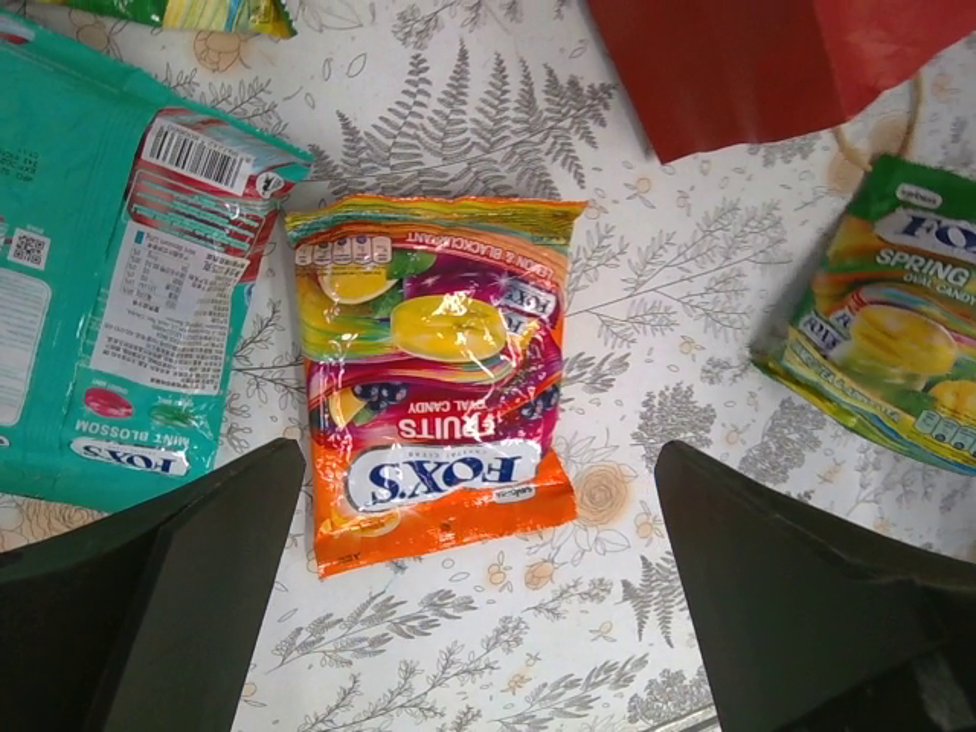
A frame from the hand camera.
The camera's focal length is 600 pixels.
- If this photo were placed immediately to the left of another photo, would the teal pouch be closer to the join than to this photo's outer edge?
[A] yes
[B] no
- B
- Is less or more of the teal pouch found on the photo's right half than on its left half?
[A] less
[B] more
- A
